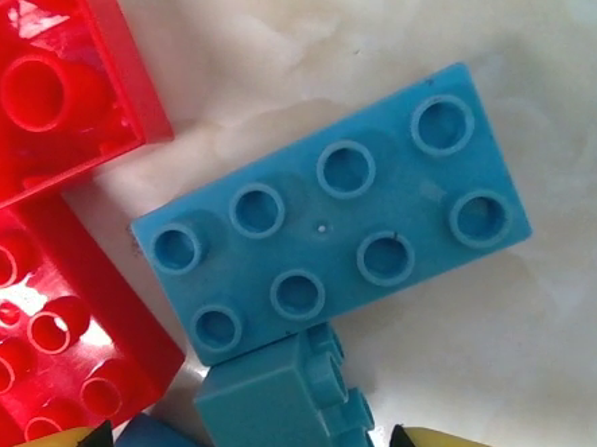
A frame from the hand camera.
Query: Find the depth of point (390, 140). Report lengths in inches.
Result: 3.5 in
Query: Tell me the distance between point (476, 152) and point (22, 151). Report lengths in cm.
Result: 8.0 cm
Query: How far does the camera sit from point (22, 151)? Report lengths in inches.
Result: 3.7 in
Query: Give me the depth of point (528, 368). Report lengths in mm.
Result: 115 mm
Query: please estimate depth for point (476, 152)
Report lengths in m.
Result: 0.089 m
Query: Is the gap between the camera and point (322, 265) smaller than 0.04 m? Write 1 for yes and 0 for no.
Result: 0
